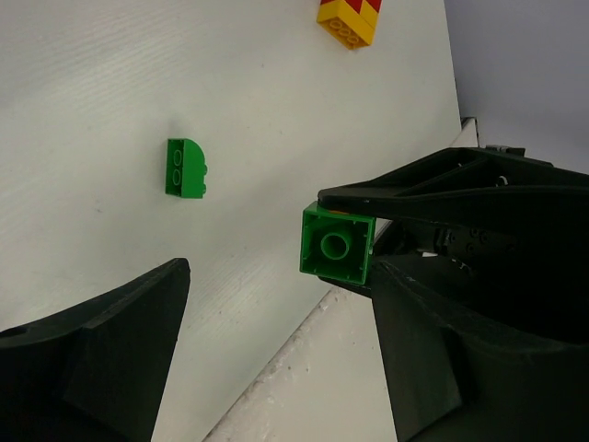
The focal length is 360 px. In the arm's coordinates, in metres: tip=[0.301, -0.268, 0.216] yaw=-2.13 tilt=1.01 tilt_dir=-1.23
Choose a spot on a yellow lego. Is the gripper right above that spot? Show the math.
Yellow lego: at (342, 20)
Spot straight below the gripper: (117, 221)
Error right in the picture ≈ 0.224 m
Error up in the picture ≈ 0.196 m
Picture right, in the arm's axes = (cos(yaw), sin(yaw)) = (cos(-2.13), sin(-2.13)) = (-0.531, -0.848)
Picture up, in the arm's axes = (-sin(yaw), cos(yaw)) = (0.848, -0.531)
Move = error right × picture right + error up × picture up = 0.224 × (-0.531, -0.848) + 0.196 × (0.848, -0.531) = (0.047, -0.294) m
Target = tip + move = (0.301, -0.268) + (0.047, -0.294) = (0.348, -0.562) m
Distance to move = √(0.047² + (-0.294)²) = 0.298 m
Lined up (within 0.02 m)? 0.298 ≥ 0.02, so no
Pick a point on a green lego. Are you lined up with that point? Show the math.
Green lego: at (336, 246)
Spot straight below the gripper: (117, 221)
Error right in the picture ≈ 0.032 m
Error up in the picture ≈ 0.005 m (as if seen from straight overhead; perspective puts the point's pixel below the landing spot)
Picture right, in the arm's axes = (cos(yaw), sin(yaw)) = (cos(-2.13), sin(-2.13)) = (-0.531, -0.848)
Picture up, in the arm's axes = (-sin(yaw), cos(yaw)) = (0.848, -0.531)
Move = error right × picture right + error up × picture up = 0.032 × (-0.531, -0.848) + 0.005 × (0.848, -0.531) = (-0.013, -0.030) m
Target = tip + move = (0.301, -0.268) + (-0.013, -0.030) = (0.288, -0.298) m
Distance to move = √((-0.013)² + (-0.030)²) = 0.033 m
Lined up (within 0.02 m)? 0.033 ≥ 0.02, so no
